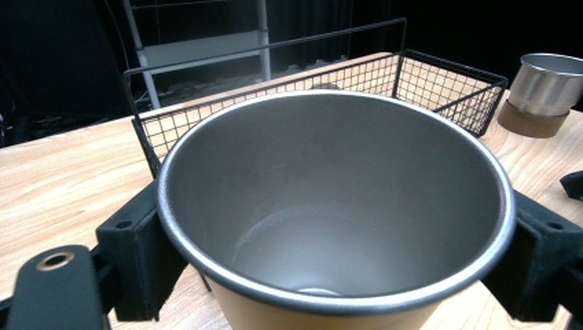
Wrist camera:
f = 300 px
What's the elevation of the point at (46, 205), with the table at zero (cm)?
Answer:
0.0
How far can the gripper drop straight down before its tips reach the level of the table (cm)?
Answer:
12.8
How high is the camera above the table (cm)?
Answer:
20.2
